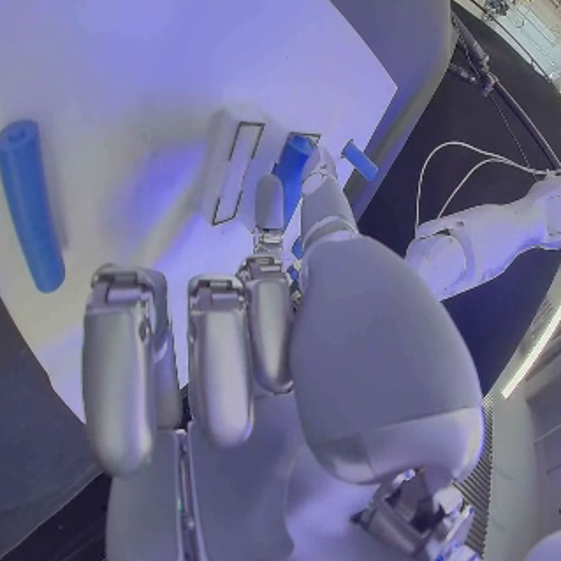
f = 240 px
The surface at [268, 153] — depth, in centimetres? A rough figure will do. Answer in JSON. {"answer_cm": 14}
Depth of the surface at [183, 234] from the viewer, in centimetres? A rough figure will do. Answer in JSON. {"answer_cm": 14}
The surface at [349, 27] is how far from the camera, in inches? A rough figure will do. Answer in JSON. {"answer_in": 5}
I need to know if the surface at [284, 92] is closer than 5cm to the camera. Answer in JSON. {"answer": false}
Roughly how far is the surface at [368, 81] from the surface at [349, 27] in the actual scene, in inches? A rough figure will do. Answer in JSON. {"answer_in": 3}
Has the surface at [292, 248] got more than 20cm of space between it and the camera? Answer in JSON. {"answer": true}
